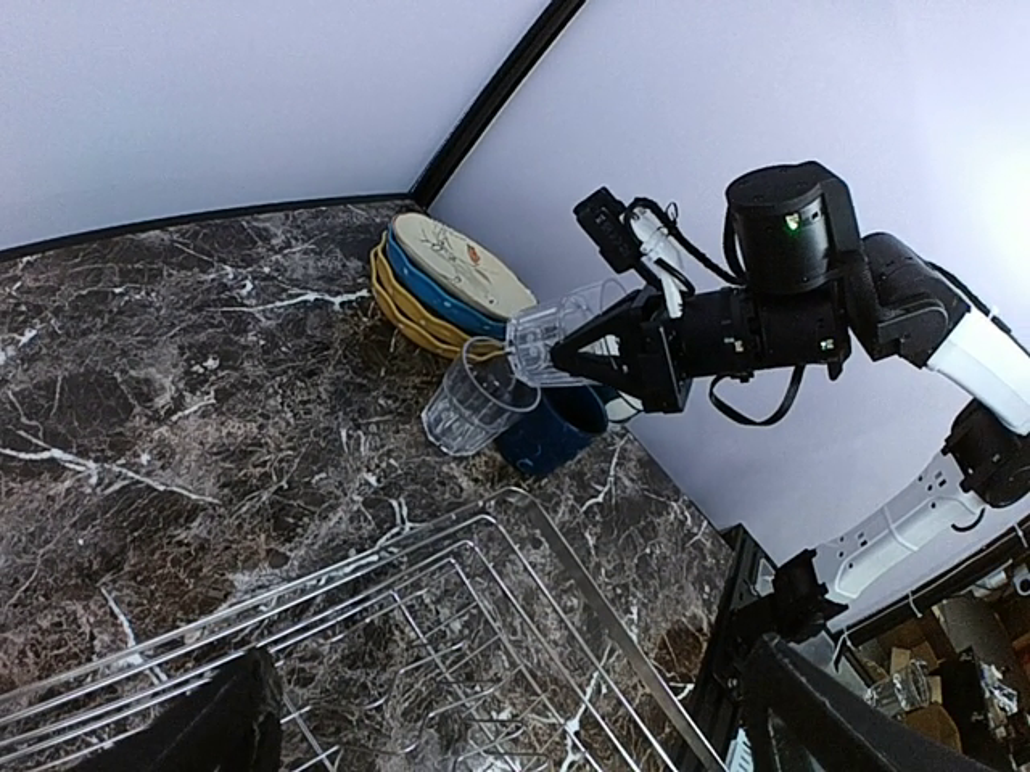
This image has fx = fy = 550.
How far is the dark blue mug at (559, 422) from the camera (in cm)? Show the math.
Physical size: about 11.5 cm
Edges: (510, 463), (595, 394)
Size in the image = sqrt((595 - 510)^2 + (463 - 394)^2) = 109 px
Distance = focal length * physical size / size in the image = 550 * 11.5 / 109 = 58.0 cm
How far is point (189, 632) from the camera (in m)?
0.28
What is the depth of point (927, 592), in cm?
63.6
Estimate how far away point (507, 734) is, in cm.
35.9
